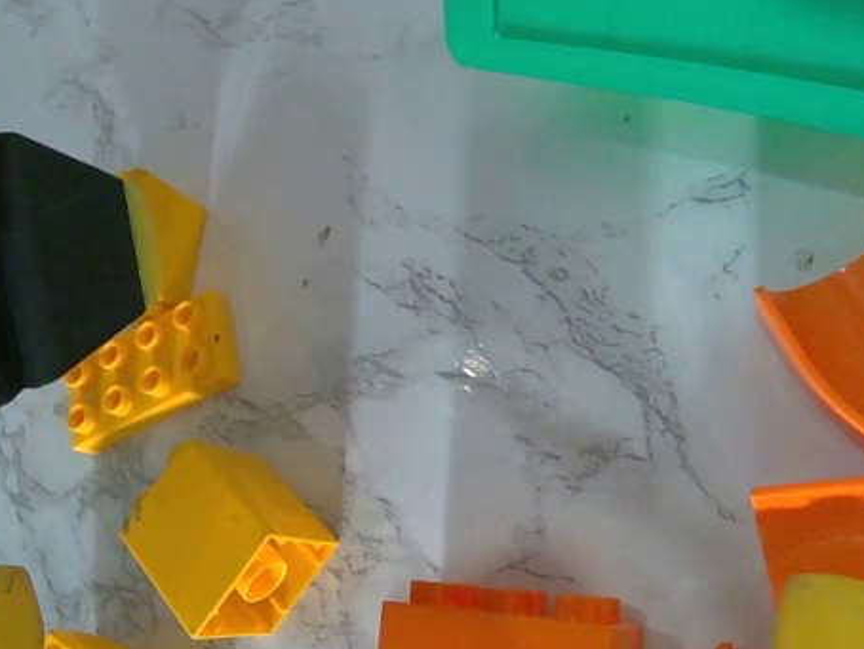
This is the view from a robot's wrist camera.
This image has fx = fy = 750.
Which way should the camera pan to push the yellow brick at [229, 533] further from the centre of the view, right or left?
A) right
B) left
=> A
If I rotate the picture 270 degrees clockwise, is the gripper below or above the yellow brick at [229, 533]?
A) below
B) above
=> B
